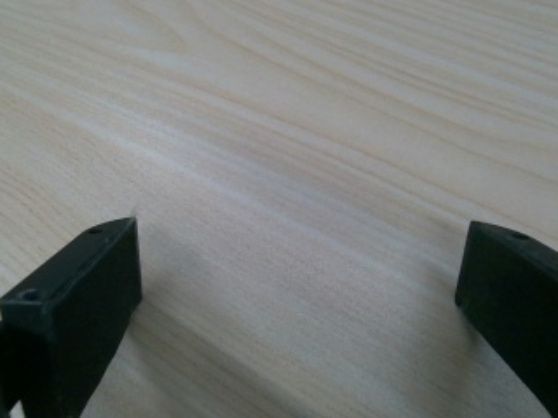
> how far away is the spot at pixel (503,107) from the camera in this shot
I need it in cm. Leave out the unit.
13.7
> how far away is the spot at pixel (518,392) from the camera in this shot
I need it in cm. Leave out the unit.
9.3
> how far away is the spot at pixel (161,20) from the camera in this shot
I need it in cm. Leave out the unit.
15.4
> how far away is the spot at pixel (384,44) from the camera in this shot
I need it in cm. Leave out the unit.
15.1
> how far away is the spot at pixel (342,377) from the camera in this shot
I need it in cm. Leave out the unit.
9.3
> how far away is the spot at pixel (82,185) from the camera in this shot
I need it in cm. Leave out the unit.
11.6
